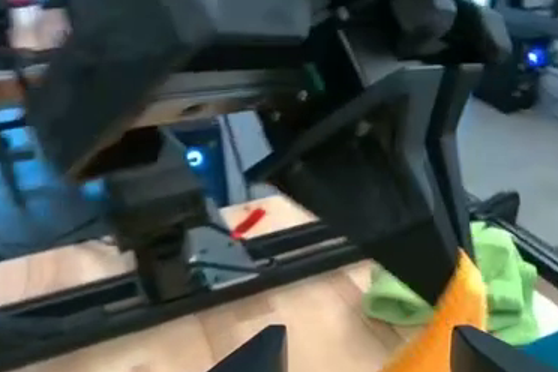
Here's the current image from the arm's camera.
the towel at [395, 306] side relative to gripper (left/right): right
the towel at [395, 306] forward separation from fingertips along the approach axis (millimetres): 324
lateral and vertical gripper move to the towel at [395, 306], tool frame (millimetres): right 46 and down 150
